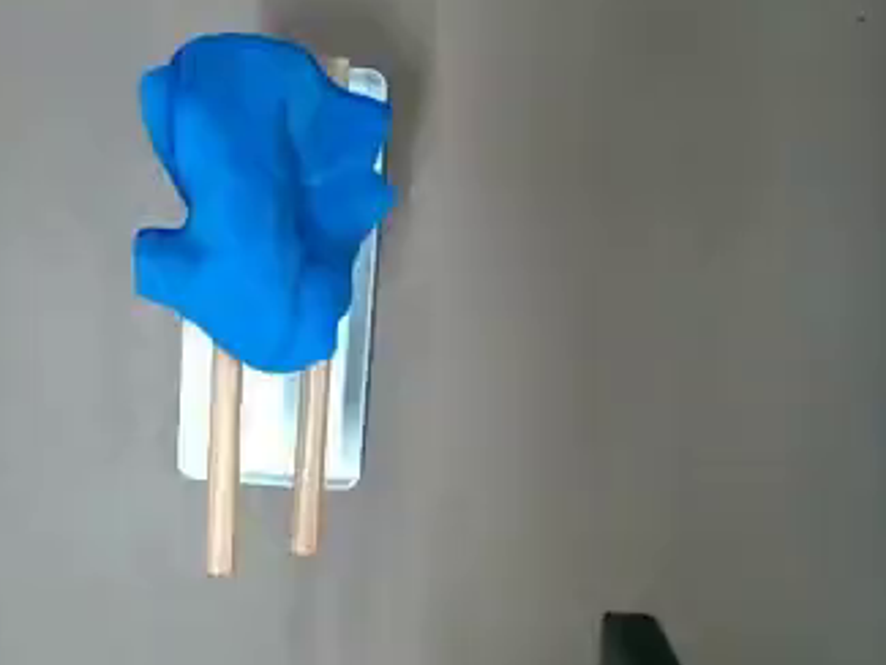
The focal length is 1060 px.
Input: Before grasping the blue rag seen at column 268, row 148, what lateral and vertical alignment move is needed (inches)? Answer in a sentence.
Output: Move 1.2 inches left and 2.8 inches up to align with the blue rag seen at column 268, row 148.
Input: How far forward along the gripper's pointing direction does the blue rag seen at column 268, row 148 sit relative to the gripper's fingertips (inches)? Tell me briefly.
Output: About 11.1 inches.
